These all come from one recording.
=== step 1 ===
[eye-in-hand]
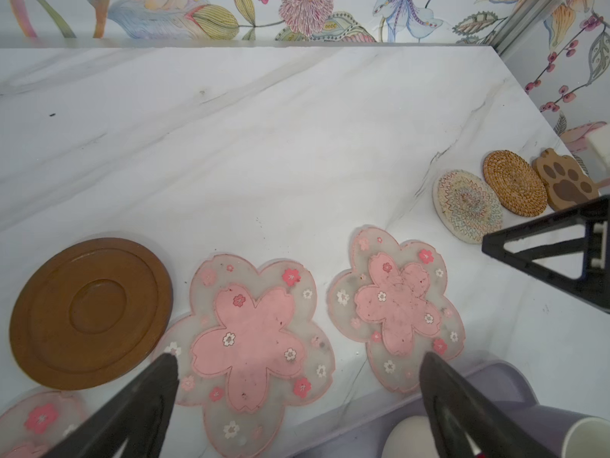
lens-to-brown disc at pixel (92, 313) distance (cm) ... 20.5
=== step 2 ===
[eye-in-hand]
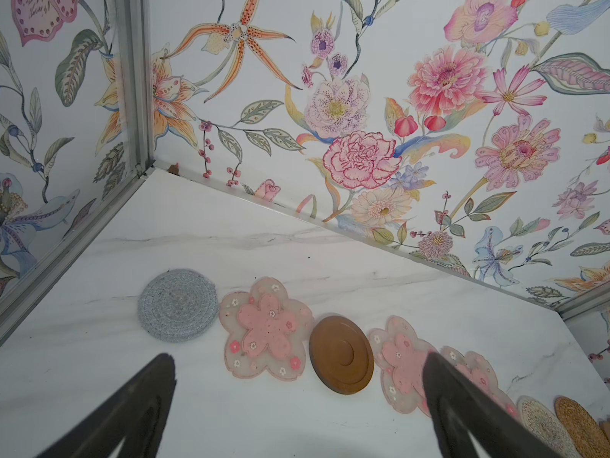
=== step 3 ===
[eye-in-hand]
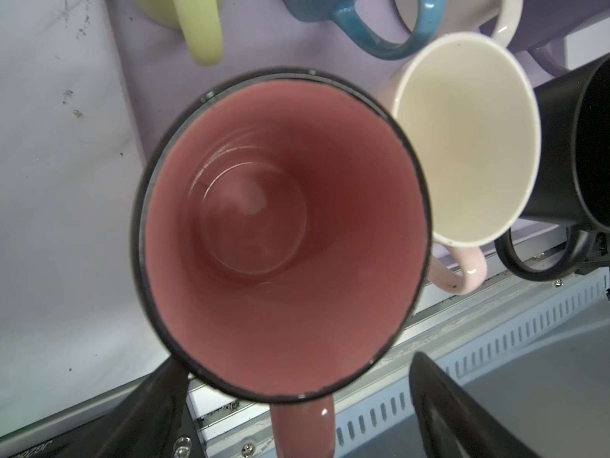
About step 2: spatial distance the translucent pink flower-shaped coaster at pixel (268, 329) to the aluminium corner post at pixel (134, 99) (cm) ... 45.3
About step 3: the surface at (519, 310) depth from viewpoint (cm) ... 28.0
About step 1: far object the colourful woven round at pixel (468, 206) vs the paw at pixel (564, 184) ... paw
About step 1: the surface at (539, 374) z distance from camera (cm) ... 29.3
